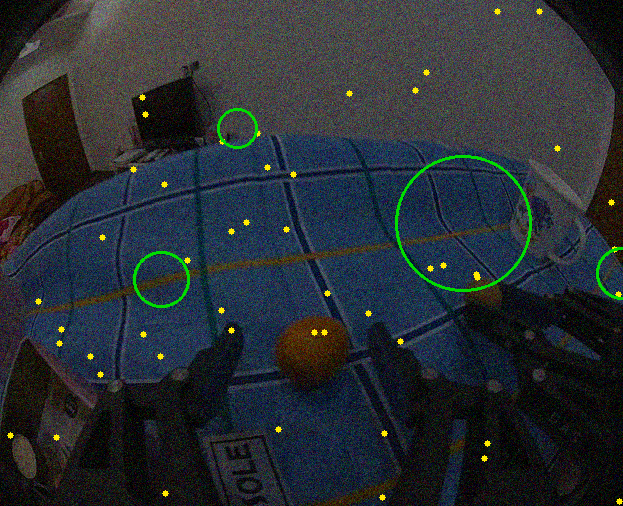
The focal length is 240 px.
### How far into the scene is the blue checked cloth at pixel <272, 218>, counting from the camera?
roughly 19.0 cm

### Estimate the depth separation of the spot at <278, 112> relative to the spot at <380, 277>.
roughly 95.8 cm

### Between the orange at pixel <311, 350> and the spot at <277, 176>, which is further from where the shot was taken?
the spot at <277, 176>

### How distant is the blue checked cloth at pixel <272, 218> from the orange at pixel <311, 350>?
roughly 11.7 cm

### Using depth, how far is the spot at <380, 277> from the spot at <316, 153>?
roughly 12.8 cm

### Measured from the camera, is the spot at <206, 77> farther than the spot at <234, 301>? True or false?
true

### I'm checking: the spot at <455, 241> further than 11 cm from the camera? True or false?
true

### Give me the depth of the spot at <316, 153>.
roughly 20.7 cm

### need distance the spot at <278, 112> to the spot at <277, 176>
roughly 122.2 cm

